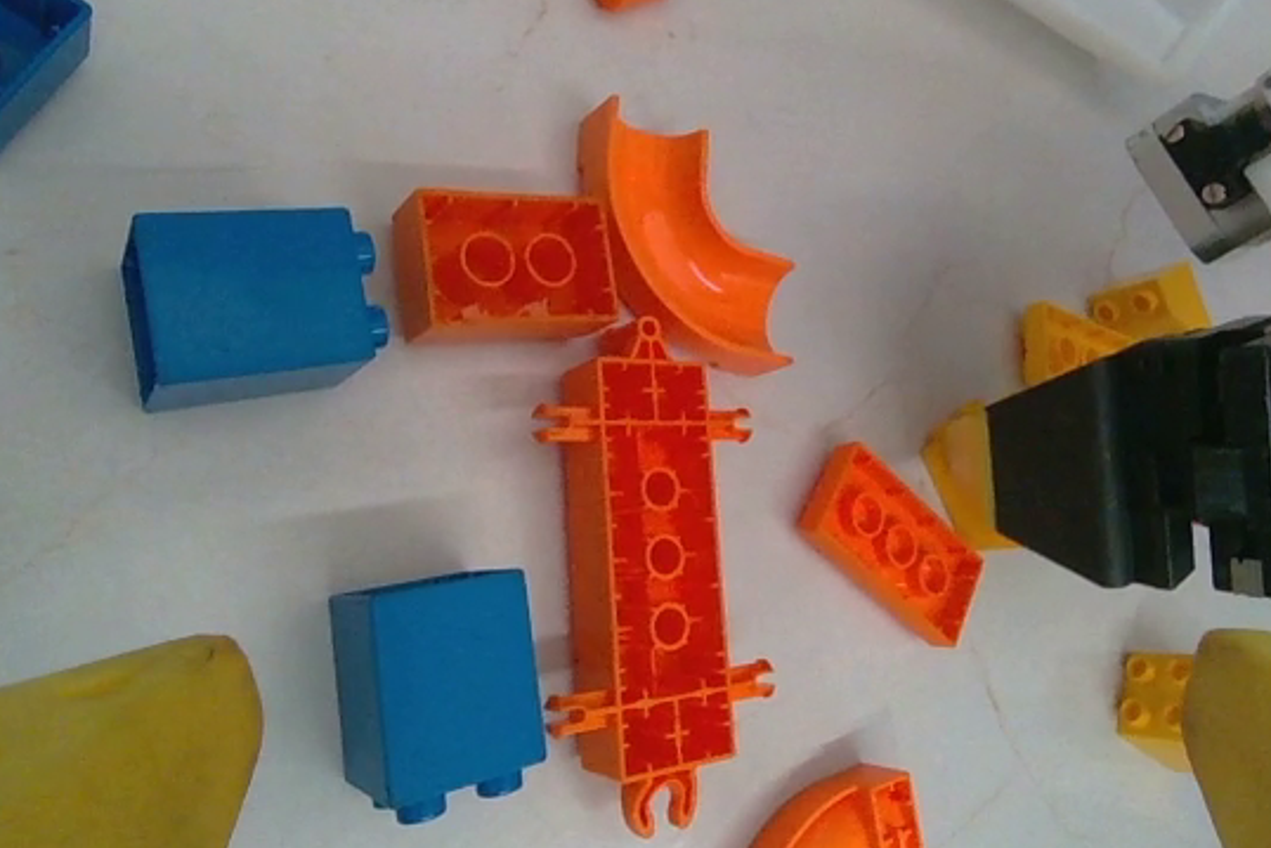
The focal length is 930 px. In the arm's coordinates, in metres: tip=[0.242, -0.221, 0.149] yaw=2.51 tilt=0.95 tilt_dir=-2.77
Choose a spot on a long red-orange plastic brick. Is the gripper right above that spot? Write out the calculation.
Long red-orange plastic brick: pixel (657, 693)
Spot straight below the gripper: (393, 663)
Offset right in the image ≈ 0.063 m
Offset up in the image ≈ -0.008 m
Image right, in the arm's axes = (cos(yaw), sin(yaw)) = (cos(2.51), sin(2.51)) = (-0.807, 0.590)
Image up, in the arm's axes = (-sin(yaw), cos(yaw)) = (-0.590, -0.807)
Move = offset right · image right + offset up · image up = 0.063 · (-0.807, 0.590) + (-0.008) · (-0.590, -0.807) = (-0.046, 0.044) m
Target = tip + move = (0.242, -0.221) + (-0.046, 0.044) = (0.196, -0.177) m
Distance to move = √((-0.046)² + 0.044²) = 0.064 m
Lined up (within 0.02 m)? 0.064 ≥ 0.02, so no
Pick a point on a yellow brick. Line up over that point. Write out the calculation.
Yellow brick: pixel (1151, 308)
Spot straight below the gripper: (393, 663)
Offset right in the image ≈ 0.286 m
Offset up in the image ≈ 0.125 m
Image right, in the arm's axes = (cos(yaw), sin(yaw)) = (cos(2.51), sin(2.51)) = (-0.807, 0.590)
Image up, in the arm's axes = (-sin(yaw), cos(yaw)) = (-0.590, -0.807)
Move = offset right · image right + offset up · image up = 0.286 · (-0.807, 0.590) + 0.125 · (-0.590, -0.807) = (-0.305, 0.068) m
Target = tip + move = (0.242, -0.221) + (-0.305, 0.068) = (-0.063, -0.153) m
Distance to move = √((-0.305)² + 0.068²) = 0.312 m
Already lined up (within 0.02 m)? 0.312 ≥ 0.02, so no
